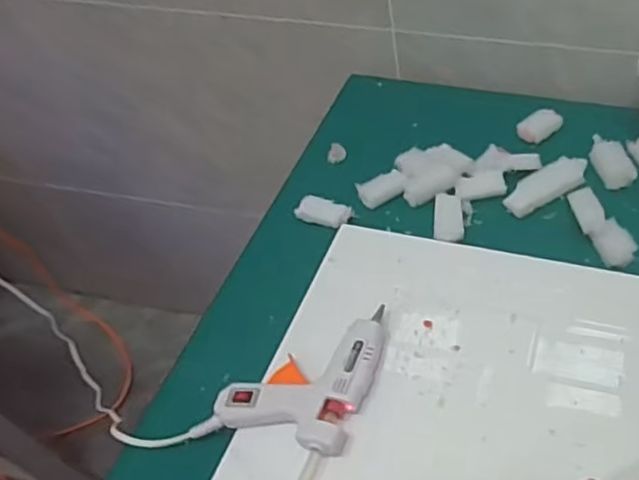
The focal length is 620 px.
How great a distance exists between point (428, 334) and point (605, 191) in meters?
0.269

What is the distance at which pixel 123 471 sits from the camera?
527mm

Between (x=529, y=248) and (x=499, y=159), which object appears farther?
(x=499, y=159)

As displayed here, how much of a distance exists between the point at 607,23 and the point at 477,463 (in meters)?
0.519

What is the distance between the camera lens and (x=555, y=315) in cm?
52.9

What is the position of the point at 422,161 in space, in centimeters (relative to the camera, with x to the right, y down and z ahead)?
(12.2, -8.6, 68.9)

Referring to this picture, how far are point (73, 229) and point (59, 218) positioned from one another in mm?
41

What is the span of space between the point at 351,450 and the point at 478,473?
102 millimetres

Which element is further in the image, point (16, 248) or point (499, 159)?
point (16, 248)

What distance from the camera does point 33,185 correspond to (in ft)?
4.995

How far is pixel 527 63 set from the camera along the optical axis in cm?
76.0

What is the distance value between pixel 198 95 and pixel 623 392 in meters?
0.828

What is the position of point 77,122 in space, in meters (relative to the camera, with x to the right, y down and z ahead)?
(-0.461, -0.231, 1.439)

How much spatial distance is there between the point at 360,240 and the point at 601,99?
1.153 feet

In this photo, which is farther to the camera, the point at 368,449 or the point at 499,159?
the point at 499,159

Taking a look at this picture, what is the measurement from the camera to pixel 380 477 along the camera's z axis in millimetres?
470

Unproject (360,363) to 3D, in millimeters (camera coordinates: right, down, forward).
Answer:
(39, 103, 509)

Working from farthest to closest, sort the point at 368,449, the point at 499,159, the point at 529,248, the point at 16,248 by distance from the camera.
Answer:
the point at 16,248, the point at 499,159, the point at 529,248, the point at 368,449

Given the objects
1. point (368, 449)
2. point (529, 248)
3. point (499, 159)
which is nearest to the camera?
point (368, 449)

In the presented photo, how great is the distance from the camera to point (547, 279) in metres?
0.557

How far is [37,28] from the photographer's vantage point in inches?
48.87

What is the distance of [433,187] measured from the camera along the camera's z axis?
66.0cm

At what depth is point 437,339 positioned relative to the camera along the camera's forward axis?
0.537 metres
